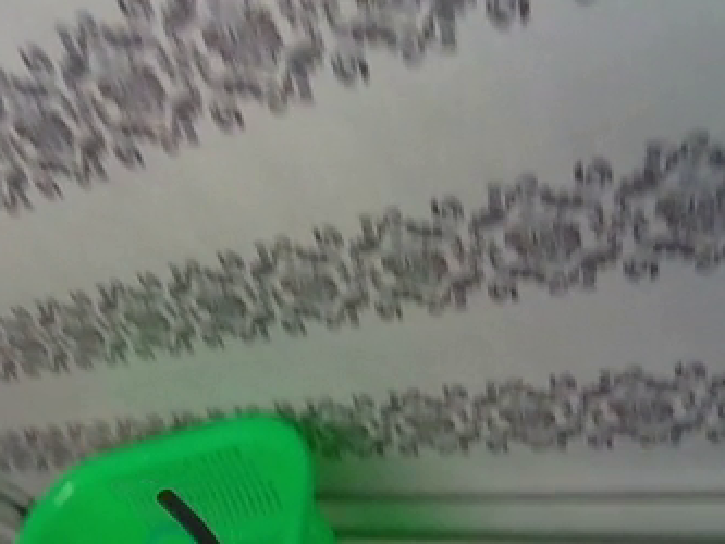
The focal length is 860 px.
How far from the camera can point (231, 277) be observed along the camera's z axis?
440mm

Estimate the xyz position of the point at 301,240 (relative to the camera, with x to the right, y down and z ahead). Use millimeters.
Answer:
(-29, -14, 404)

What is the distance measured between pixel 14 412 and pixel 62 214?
29.3 cm

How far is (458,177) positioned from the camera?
13.84 inches

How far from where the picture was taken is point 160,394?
56.6 cm

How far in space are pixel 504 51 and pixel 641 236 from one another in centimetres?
10.1

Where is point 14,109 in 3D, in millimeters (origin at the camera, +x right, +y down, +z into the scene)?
(-155, -73, 375)

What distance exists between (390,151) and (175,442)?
1.030ft

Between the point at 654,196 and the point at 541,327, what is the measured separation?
0.096 metres

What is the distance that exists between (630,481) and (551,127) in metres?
0.259

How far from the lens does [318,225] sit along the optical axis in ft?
1.288

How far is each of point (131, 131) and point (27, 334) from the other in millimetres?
233

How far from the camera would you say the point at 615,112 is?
31.2cm

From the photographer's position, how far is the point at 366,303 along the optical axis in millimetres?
431

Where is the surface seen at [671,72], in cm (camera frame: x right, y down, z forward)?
(9.7, -6.2, 29.6)

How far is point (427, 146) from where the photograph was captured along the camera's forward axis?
0.342 metres

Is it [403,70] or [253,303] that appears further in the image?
[253,303]

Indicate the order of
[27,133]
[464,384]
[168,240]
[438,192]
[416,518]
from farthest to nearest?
[416,518] > [464,384] > [168,240] > [27,133] > [438,192]

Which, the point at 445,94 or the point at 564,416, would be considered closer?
the point at 445,94

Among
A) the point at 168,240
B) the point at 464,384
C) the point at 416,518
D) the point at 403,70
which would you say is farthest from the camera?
the point at 416,518

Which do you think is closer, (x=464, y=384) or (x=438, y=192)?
(x=438, y=192)

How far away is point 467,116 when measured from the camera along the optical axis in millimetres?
327

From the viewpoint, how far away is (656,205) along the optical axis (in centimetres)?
34.2
